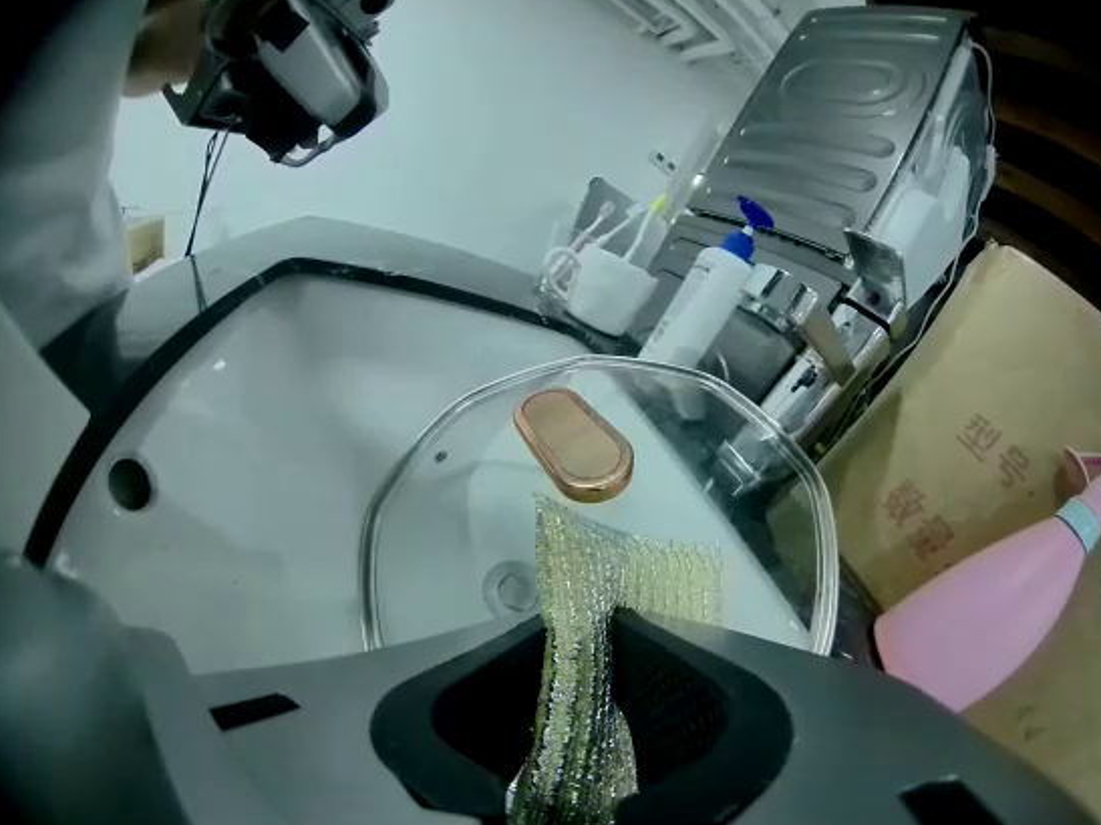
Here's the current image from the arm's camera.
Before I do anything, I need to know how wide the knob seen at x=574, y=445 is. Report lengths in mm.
36
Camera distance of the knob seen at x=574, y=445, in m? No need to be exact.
0.13
